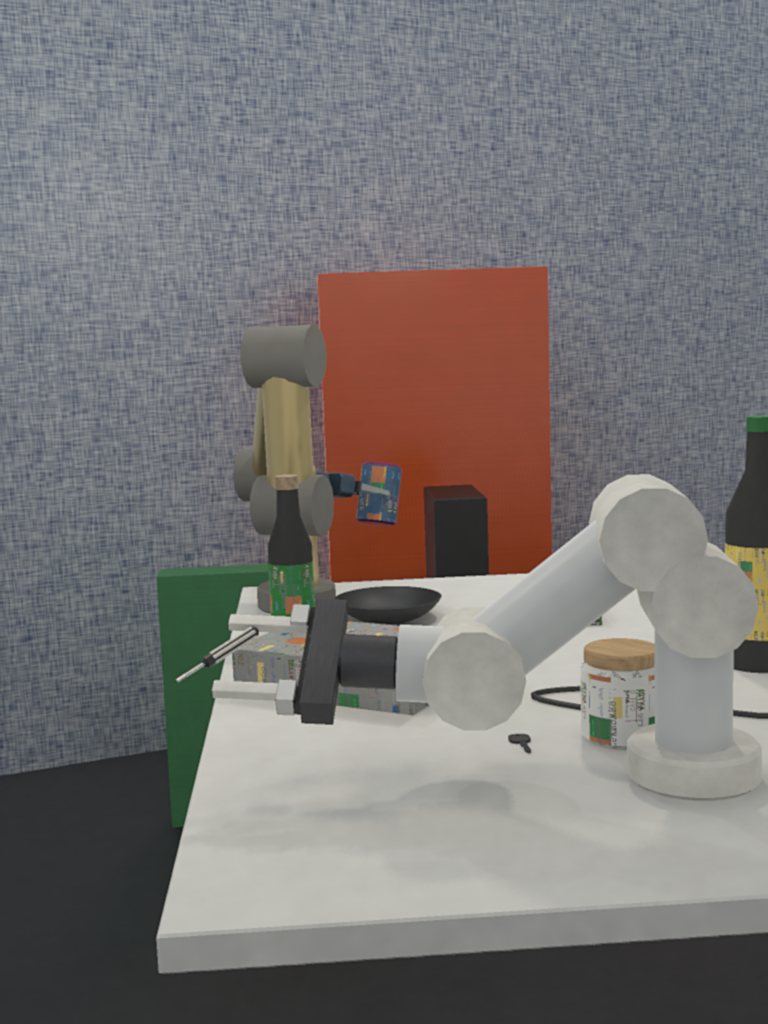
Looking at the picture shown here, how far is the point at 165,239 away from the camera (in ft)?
12.147

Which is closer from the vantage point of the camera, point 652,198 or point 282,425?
point 282,425

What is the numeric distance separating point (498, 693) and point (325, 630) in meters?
0.176

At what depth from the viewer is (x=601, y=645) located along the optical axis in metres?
1.199

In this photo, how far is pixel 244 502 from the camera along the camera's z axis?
3.901 metres

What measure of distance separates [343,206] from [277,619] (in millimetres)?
2976

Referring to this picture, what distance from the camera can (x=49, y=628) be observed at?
3717 mm

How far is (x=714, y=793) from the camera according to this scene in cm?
103.3

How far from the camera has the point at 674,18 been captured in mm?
4274

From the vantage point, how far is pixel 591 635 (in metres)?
1.610

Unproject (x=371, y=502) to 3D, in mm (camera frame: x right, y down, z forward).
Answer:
(-23, -17, 2165)

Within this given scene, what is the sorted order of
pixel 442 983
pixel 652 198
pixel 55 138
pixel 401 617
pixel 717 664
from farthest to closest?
pixel 652 198
pixel 55 138
pixel 442 983
pixel 401 617
pixel 717 664

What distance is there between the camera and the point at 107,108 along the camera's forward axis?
11.781 feet

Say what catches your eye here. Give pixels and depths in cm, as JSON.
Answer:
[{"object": "key", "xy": [521, 741], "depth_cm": 119.6}, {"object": "screwdriver", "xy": [225, 650], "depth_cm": 110.9}]

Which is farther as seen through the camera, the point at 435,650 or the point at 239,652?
the point at 239,652

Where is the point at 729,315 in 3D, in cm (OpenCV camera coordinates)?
(131.1, -74.5, 452.0)

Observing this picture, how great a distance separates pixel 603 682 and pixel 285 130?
3.026 meters

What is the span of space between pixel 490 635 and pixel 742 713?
36.8 centimetres
